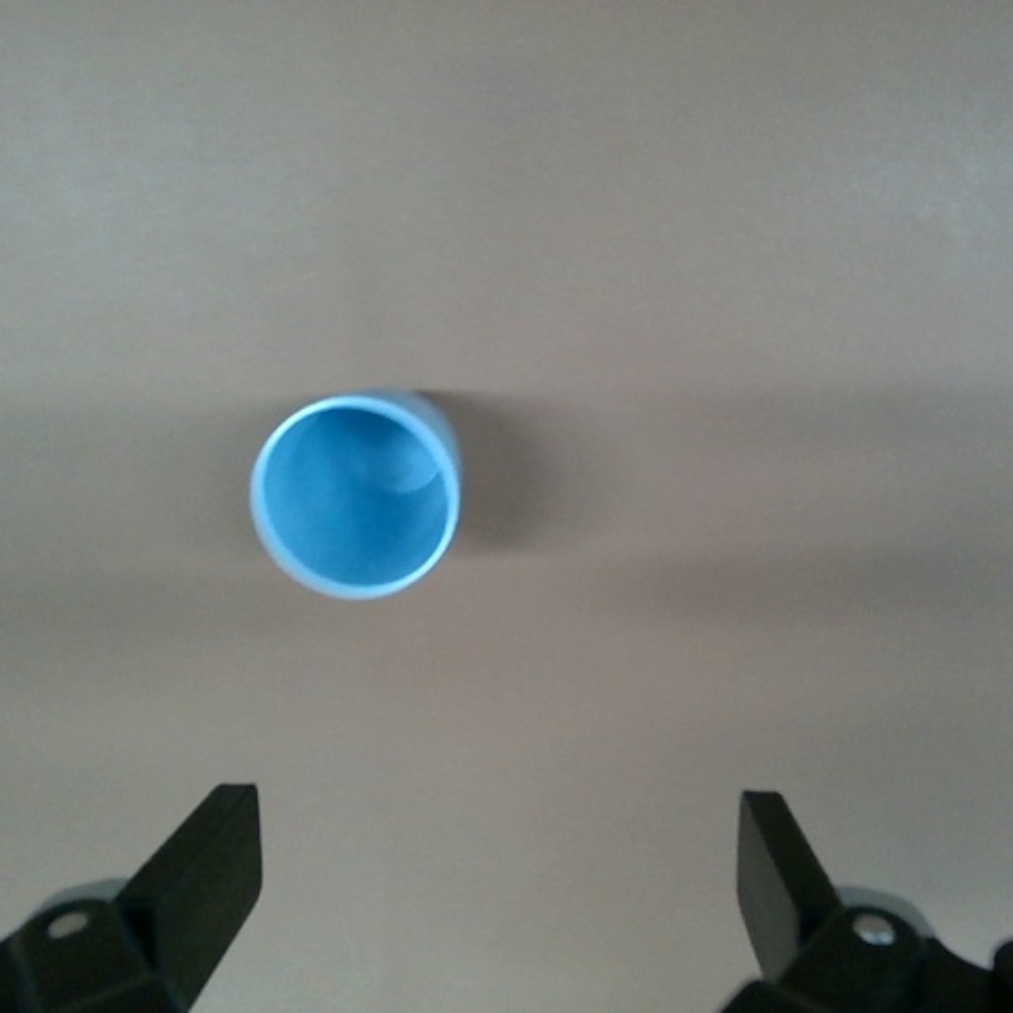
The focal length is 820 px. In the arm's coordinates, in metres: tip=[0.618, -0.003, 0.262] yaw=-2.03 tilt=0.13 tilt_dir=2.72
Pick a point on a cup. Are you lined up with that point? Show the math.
Cup: at (355, 484)
Where the gripper would land: (530, 497)
Gap right in the image ≈ -0.089 m
Gap up in the image ≈ 0.010 m
Image right, in the arm's axes = (cos(yaw), sin(yaw)) = (cos(-2.03), sin(-2.03)) = (-0.443, -0.896)
Image up, in the arm's axes = (-sin(yaw), cos(yaw)) = (0.896, -0.443)
Move = gap right × image right + gap up × image up = -0.089 × (-0.443, -0.896) + 0.010 × (0.896, -0.443) = (0.048, 0.075) m
Target = tip + move = (0.618, -0.003) + (0.048, 0.075) = (0.666, 0.072) m
Distance to move = √(0.048² + 0.075²) = 0.089 m
Lined up (within 0.02 m)? 0.089 ≥ 0.02, so no
